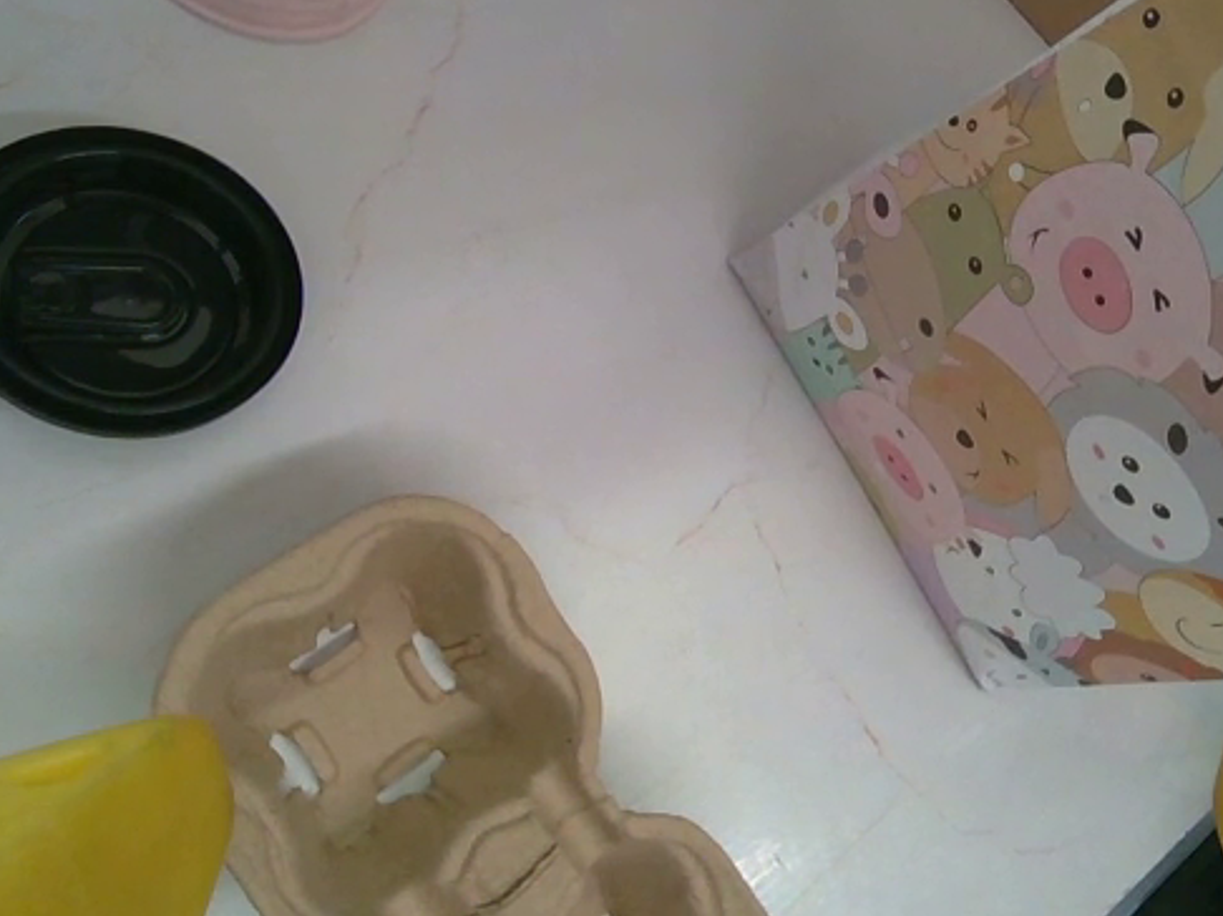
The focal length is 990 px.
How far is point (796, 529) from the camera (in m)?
0.387
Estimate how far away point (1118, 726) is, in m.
0.447
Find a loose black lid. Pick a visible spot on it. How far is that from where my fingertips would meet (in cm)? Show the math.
Where the fingertips would meet: at (720, 764), depth: about 9.4 cm
Loose black lid: at (117, 280), depth: about 28.2 cm
Ahead = object depth - fingertip depth = 28.2 - 9.4 = 18.8 cm
Right of the fingertips: about -17.0 cm
Down from the fingertips: about -6.8 cm
Distance = sqrt(ahead^2 + right^2 + down^2) = sqrt(18.8^2 + (-17.0)^2 + (-6.8)^2) = 26.2 cm
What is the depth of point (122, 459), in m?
0.279
